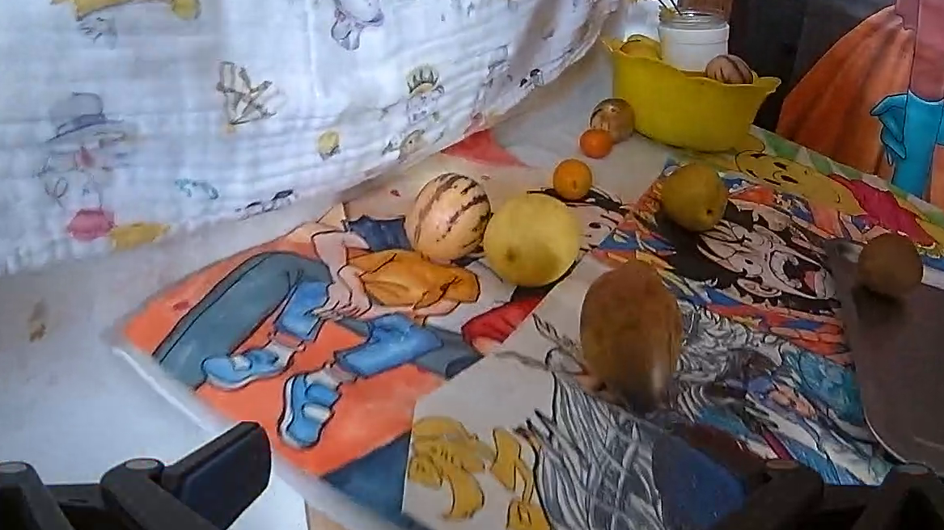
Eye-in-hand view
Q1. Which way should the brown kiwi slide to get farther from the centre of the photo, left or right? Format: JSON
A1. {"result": "right"}

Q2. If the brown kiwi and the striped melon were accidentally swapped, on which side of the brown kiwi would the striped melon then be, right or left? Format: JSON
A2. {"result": "right"}

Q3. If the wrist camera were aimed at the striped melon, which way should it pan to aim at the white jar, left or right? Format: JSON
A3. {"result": "right"}

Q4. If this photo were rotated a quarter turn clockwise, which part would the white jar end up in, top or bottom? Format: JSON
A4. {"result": "bottom"}

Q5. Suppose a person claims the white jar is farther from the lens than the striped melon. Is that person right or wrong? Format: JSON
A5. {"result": "right"}

